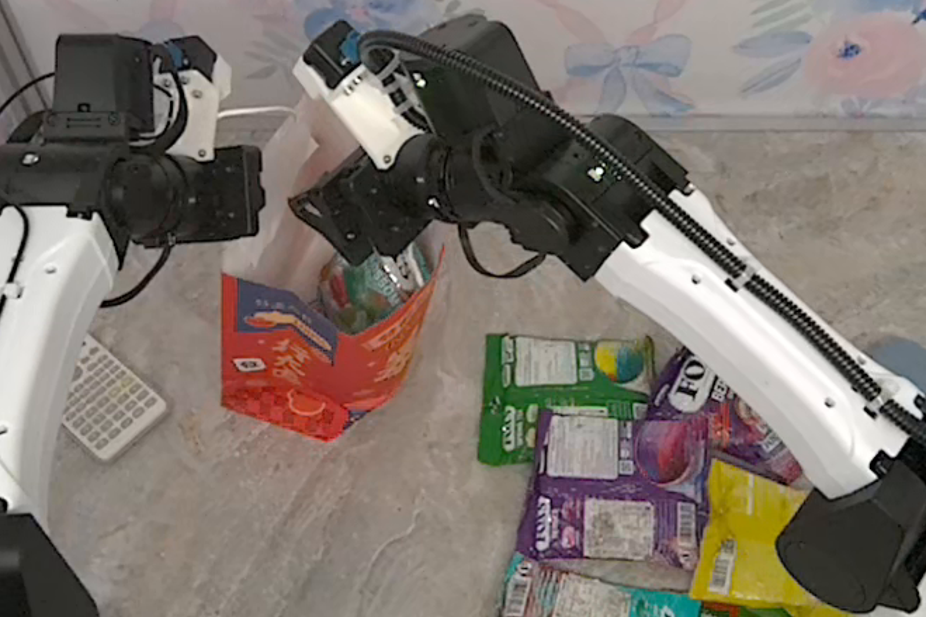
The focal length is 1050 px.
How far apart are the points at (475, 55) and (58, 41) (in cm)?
26.0
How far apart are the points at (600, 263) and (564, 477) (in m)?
0.39
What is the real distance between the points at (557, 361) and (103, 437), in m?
0.42
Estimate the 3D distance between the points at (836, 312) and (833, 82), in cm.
30.8
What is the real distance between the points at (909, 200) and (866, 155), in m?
0.07
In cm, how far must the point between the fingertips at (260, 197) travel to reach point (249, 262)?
5.6
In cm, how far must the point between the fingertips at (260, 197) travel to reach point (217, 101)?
10.9
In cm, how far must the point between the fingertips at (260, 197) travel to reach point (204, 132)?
11.1
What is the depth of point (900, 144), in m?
1.22
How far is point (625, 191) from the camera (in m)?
0.57
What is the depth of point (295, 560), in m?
0.91
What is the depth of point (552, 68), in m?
1.21
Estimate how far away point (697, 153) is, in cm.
121.3
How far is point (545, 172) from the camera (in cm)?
57.0
